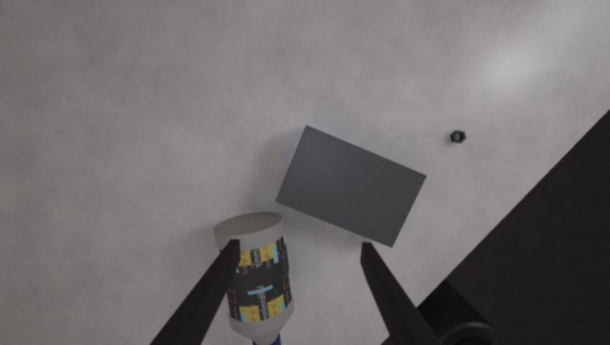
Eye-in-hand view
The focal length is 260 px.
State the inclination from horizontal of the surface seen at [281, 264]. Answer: 62 deg
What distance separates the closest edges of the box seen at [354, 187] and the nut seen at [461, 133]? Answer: 53 millimeters
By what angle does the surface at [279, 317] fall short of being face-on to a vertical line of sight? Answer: 41 deg
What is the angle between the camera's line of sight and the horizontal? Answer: 82 deg
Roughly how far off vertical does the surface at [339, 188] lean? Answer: 90 deg
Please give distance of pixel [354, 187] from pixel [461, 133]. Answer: 135 millimeters
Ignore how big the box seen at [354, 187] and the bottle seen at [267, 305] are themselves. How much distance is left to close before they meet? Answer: 14 millimeters
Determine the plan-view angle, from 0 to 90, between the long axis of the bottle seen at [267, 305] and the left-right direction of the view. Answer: 83 deg
